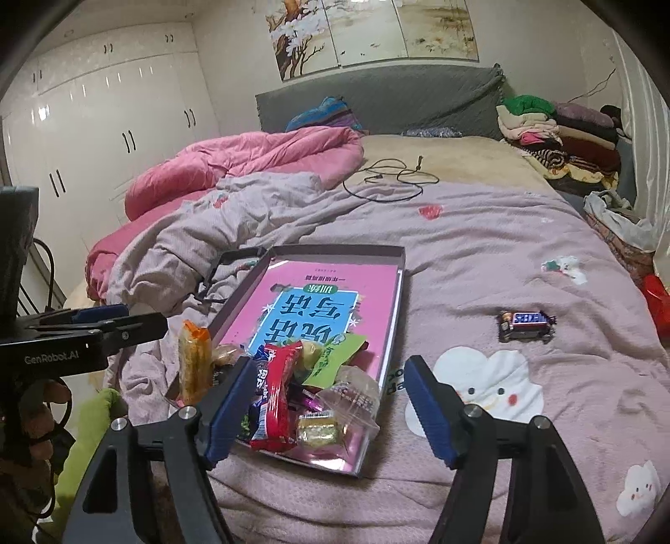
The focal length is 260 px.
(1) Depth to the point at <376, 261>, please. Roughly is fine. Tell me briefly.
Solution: About 38 centimetres.
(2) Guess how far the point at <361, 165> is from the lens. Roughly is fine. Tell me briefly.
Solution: Close to 96 centimetres.
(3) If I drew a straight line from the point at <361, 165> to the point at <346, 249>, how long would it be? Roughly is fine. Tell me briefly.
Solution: Straight line: 74 centimetres.
